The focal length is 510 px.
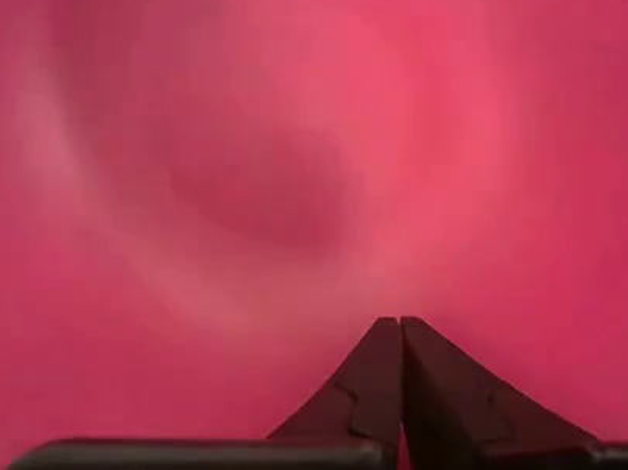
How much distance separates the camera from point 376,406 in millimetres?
65

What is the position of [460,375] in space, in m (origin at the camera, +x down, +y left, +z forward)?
(0.021, -0.022, 0.074)

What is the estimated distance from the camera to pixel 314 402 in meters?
0.067

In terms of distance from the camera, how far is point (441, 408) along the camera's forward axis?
69 mm

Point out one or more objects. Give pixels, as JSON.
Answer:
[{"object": "bowl", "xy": [315, 151]}]

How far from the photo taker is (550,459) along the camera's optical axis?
0.131ft

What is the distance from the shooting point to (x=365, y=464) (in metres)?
0.034

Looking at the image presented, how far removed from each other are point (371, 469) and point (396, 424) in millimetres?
29

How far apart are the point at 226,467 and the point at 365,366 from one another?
1.80 inches

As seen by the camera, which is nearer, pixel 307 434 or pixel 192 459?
pixel 192 459

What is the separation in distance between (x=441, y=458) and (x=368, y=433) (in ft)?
0.065

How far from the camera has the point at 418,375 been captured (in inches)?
3.20

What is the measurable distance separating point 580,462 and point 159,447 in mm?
30

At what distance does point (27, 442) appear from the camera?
105 millimetres

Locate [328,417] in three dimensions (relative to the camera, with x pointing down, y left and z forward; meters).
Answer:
(0.023, -0.002, 0.062)

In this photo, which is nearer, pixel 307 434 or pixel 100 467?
pixel 100 467

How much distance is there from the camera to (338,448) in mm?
35
